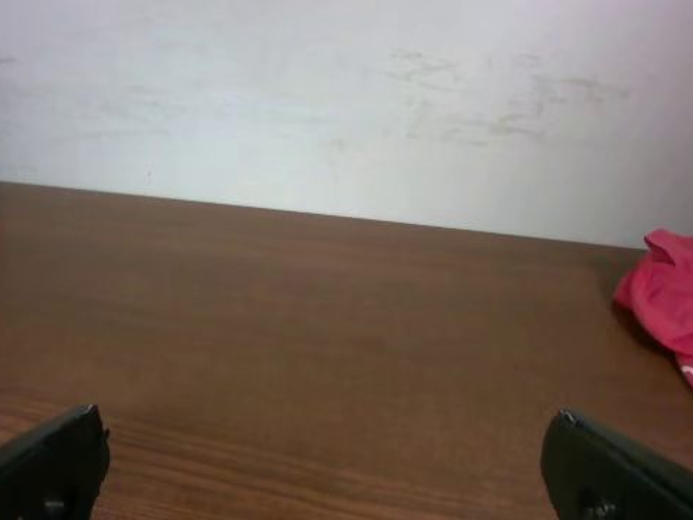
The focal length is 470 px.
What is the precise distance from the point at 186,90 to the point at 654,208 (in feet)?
2.003

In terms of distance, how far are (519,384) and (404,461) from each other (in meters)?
0.126

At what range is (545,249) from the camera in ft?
1.966

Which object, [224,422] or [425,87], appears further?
[425,87]

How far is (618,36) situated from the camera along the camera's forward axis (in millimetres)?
519

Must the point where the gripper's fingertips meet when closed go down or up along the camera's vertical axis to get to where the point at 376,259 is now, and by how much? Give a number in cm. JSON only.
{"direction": "up", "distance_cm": 3.5}

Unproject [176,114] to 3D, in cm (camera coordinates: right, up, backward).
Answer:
(-22.5, 19.2, -60.9)

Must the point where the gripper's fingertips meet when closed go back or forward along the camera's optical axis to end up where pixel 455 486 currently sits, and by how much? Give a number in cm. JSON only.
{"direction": "forward", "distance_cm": 19.5}

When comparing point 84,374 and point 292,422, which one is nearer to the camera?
point 292,422

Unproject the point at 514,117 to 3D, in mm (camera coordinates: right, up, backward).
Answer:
(201, 170, -568)

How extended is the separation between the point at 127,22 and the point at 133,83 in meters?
0.071

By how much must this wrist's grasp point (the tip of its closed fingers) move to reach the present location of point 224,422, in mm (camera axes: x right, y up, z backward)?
(-80, -78, -224)

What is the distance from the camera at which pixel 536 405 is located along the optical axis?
1.169ft

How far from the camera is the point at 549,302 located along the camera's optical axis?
0.488 metres

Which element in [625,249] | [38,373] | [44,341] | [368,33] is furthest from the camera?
[625,249]

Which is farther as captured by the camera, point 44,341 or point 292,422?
point 44,341

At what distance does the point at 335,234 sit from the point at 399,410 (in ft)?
0.965

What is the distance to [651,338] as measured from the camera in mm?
444

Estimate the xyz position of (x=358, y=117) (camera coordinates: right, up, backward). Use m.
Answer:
(0.015, 0.178, -0.586)

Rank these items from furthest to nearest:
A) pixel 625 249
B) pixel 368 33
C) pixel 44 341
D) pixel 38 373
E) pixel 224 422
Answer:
pixel 625 249, pixel 368 33, pixel 44 341, pixel 38 373, pixel 224 422

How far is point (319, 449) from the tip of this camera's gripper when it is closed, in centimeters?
23.0

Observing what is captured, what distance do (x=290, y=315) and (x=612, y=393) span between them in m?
0.273

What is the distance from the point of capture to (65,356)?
0.366 meters

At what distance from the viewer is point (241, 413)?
12.92 inches

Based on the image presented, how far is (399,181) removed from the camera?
0.618 m

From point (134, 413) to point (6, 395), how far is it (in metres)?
0.099

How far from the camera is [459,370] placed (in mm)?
384
